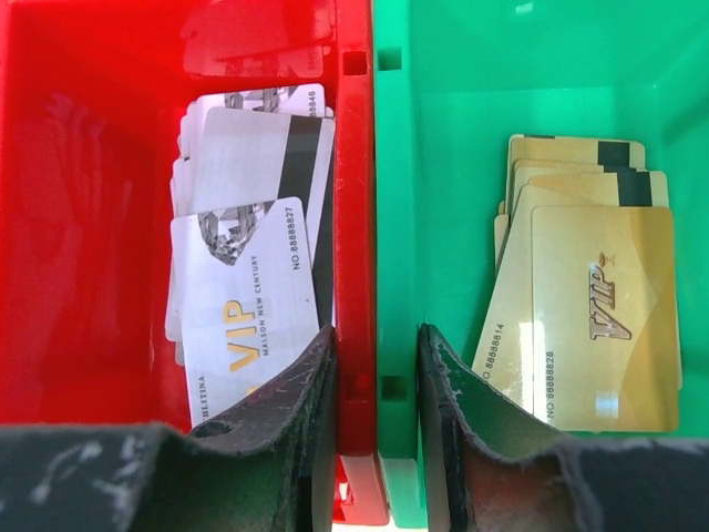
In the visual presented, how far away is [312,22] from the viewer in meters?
0.169

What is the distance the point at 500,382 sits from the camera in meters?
0.180

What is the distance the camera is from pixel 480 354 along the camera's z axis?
0.183m

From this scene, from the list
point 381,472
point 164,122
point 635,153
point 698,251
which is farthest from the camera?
point 164,122

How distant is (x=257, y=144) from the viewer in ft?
0.646

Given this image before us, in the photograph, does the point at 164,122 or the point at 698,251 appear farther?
the point at 164,122

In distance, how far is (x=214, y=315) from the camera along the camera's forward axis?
0.623 ft

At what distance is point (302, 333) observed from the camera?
18.3 cm

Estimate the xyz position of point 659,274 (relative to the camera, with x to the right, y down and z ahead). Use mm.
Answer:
(119, 3, 176)

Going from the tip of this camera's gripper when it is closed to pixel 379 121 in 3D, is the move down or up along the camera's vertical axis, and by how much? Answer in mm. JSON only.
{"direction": "up", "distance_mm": 62}

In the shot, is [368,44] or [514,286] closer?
[368,44]

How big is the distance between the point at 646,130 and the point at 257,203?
0.165 meters

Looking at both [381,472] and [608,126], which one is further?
[608,126]

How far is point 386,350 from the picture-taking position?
12.6 centimetres

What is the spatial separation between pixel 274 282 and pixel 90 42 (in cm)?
10.8

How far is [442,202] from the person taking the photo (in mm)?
204

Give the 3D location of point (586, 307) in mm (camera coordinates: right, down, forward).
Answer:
(90, 16, 179)

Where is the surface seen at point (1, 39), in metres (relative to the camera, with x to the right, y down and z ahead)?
(-0.108, -0.070, 0.156)

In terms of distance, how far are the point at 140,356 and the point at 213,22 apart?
136 mm

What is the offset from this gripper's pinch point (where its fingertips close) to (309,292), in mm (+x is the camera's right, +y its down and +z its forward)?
(-26, -12, 36)

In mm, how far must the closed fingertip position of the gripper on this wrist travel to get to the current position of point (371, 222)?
38

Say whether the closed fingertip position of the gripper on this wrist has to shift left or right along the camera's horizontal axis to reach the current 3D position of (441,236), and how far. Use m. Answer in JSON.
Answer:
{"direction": "right", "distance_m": 0.028}

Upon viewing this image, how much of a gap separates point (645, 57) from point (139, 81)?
0.205 metres

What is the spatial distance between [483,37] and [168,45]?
120 mm

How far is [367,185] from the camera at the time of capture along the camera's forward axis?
0.431 feet

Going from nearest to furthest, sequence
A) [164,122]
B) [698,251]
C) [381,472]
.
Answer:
[381,472]
[698,251]
[164,122]

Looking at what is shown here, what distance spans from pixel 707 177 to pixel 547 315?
0.245ft
